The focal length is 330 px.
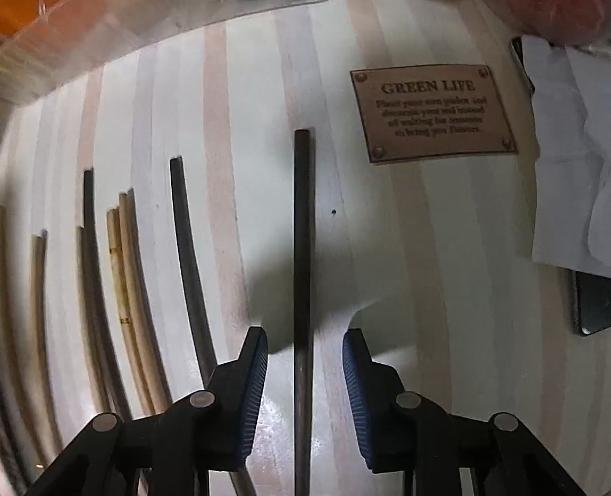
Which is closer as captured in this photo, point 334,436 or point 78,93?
point 334,436

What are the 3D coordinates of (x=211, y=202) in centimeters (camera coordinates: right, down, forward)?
(-3.7, -1.8, 12.4)

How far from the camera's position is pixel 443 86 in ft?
0.393

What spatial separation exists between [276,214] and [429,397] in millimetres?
94

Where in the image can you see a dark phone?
[610, 307]

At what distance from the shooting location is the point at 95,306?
0.125m

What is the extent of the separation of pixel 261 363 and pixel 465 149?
113 mm

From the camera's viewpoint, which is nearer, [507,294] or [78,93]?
[507,294]

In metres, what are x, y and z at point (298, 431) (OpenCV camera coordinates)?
(-0.003, 0.073, 0.116)

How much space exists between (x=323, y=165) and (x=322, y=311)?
0.181 ft

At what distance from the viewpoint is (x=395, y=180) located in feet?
0.391

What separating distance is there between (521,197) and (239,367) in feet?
0.415

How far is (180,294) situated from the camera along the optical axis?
0.403ft

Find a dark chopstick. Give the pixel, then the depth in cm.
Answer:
(302,238), 11.9 cm

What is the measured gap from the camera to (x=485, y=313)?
0.372 feet

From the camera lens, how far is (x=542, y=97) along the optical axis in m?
0.110

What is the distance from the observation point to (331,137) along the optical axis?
122 mm

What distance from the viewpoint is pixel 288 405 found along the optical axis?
11.7 centimetres
